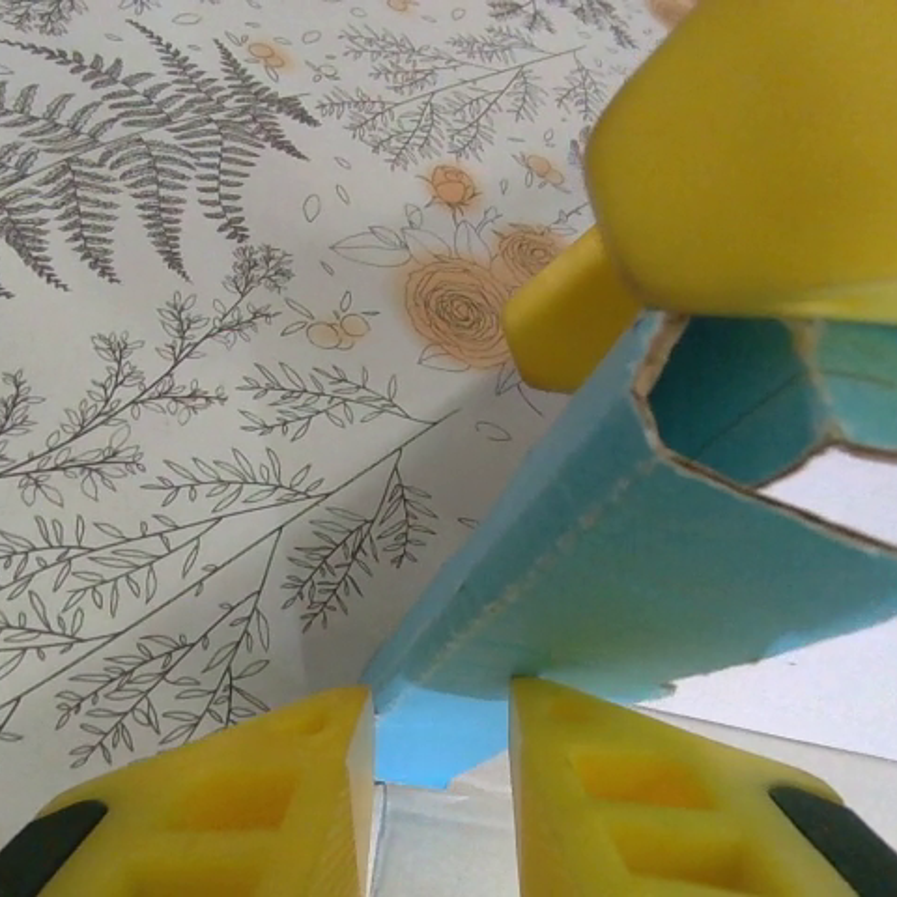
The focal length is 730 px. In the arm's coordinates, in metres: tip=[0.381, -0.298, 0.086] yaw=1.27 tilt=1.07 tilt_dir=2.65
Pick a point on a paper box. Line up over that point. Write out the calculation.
Paper box: at (630, 569)
Where the gripper would land: (437, 716)
Error right in the picture ~ 0.005 m
Error up in the picture ~ 0.004 m
Picture right, in the arm's axes = (cos(yaw), sin(yaw)) = (cos(1.27), sin(1.27)) = (0.296, 0.955)
Picture up, in the arm's axes = (-sin(yaw), cos(yaw)) = (-0.955, 0.296)
Move = error right * picture right + error up * picture up = 0.005 * (0.296, 0.955) + 0.004 * (-0.955, 0.296) = (-0.002, 0.006) m
New position = tip + move = (0.381, -0.298) + (-0.002, 0.006) = (0.379, -0.292) m
Length of the move = sqrt((-0.002)**2 + 0.006**2) = 0.006 m
Lined up already (within 0.02 m)? 0.006 < 0.02, so yes
